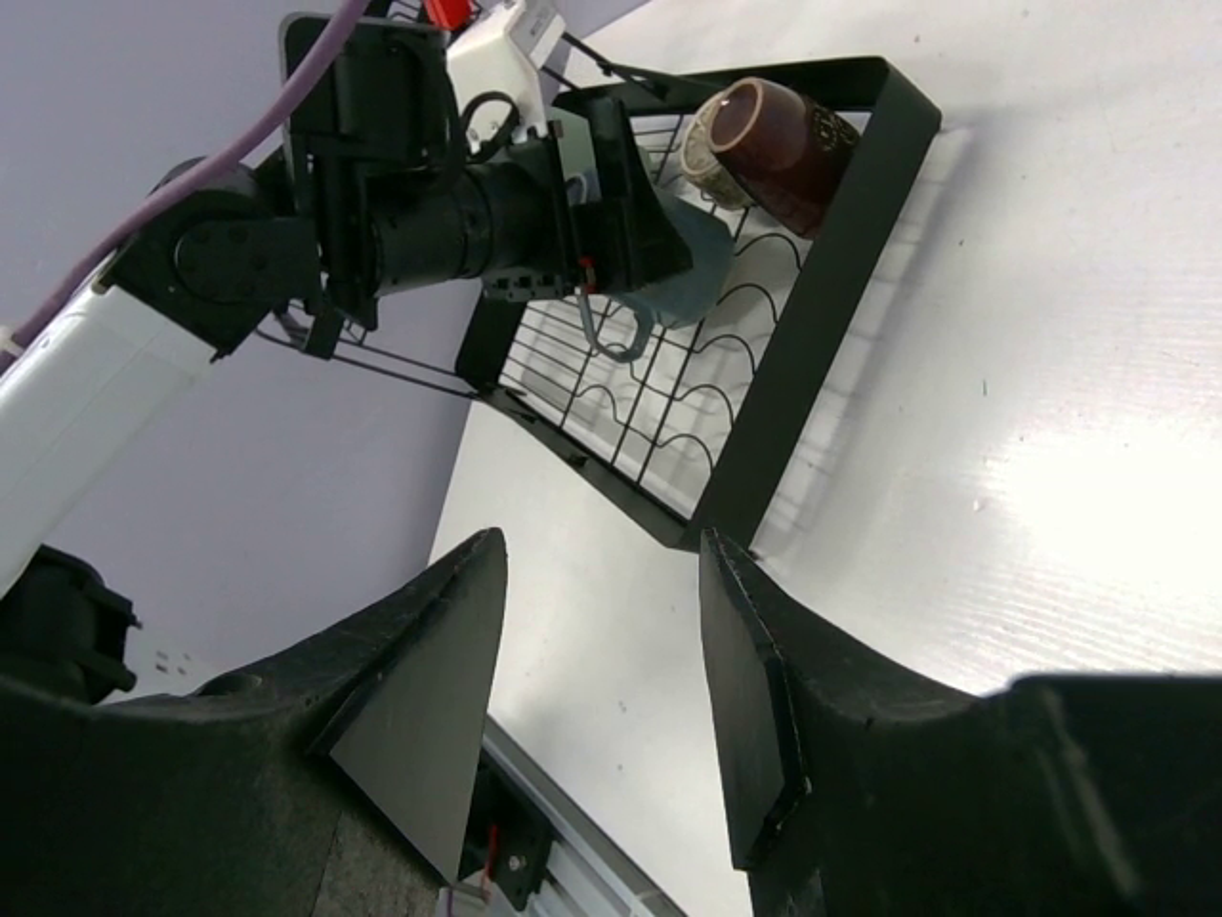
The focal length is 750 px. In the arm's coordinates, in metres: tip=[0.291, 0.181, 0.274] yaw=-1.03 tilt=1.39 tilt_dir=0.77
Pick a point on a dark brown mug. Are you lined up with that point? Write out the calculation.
Dark brown mug: pixel (787, 148)
Going straight down, the gripper lands at: (1135, 661)
Gap right in the image: about -0.070 m
Gap up in the image: about 0.265 m
Image right, in the arm's axes = (cos(yaw), sin(yaw)) = (cos(-1.03), sin(-1.03)) = (0.515, -0.857)
Image up, in the arm's axes = (-sin(yaw), cos(yaw)) = (0.857, 0.515)
Move = gap right * image right + gap up * image up = -0.070 * (0.515, -0.857) + 0.265 * (0.857, 0.515) = (0.191, 0.196) m
Goal = tip + move = (0.291, 0.181) + (0.191, 0.196) = (0.482, 0.377) m
Length of the move = sqrt(0.191^2 + 0.196^2) = 0.274 m
Lined up (within 0.02 m)? 0.274 >= 0.02, so no
